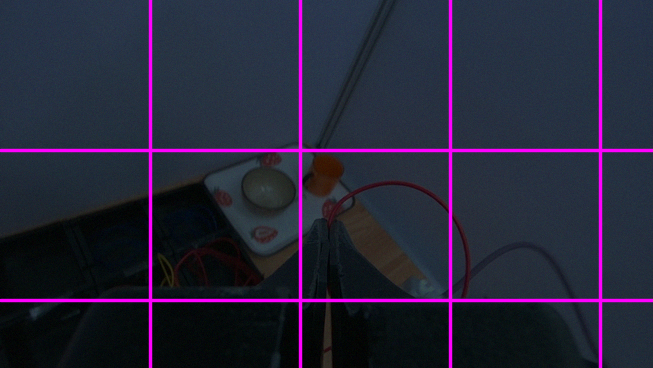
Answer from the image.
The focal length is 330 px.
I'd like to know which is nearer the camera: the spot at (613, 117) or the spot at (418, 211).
spot at (613, 117)
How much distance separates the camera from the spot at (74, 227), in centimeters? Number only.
55.7
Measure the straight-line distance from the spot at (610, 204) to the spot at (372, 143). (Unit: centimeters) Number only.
54.0
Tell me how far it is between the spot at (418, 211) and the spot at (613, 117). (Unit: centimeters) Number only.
44.7
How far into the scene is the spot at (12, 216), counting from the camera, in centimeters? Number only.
56.8
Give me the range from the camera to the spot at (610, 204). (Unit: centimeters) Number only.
56.7
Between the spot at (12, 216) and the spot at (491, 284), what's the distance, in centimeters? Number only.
97.6
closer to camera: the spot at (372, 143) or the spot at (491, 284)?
spot at (491, 284)
